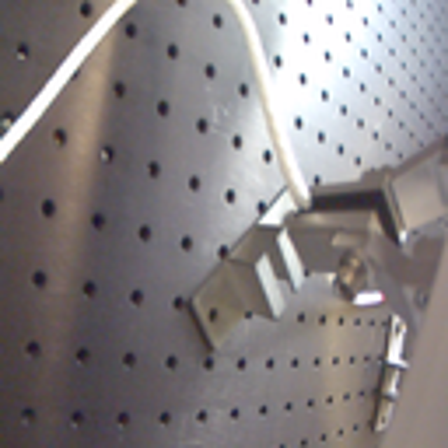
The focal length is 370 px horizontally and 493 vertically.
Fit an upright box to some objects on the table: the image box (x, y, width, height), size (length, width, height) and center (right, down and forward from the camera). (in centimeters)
- metal bracket: [192, 192, 112, 158], [8.5, 3.0, 2.9], [2.3, 2.0, 21.3] cm

